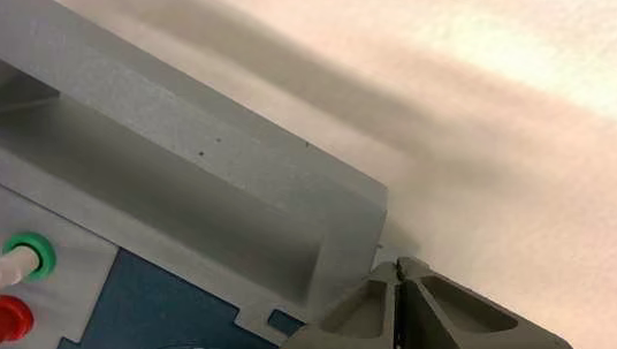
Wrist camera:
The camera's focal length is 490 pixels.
Query: Compute the depth of the surface at (x=562, y=130) in camera coordinates. In cm, please.
Result: ~19.4 centimeters.
Query: Estimate, in the real 3D scene, the distance from the surface at (x=576, y=118) to the surface at (x=556, y=133). In cm, please.
Result: ~1.0 centimeters.
Query: how far away is the surface at (x=231, y=346) from the camera in this shot
In cm, please.
Result: ~14.6 centimeters.
Query: Estimate the distance between the camera and the surface at (x=576, y=118). In cm, please.
Result: ~19.2 centimeters.
